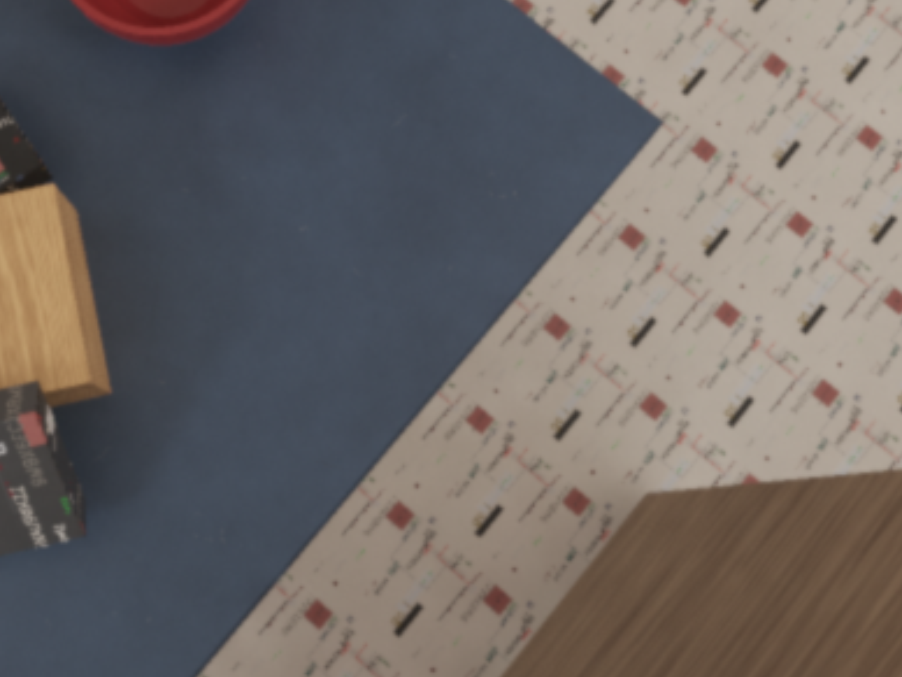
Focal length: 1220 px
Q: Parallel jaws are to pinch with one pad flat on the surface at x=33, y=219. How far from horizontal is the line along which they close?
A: 90°
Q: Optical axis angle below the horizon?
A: 80°
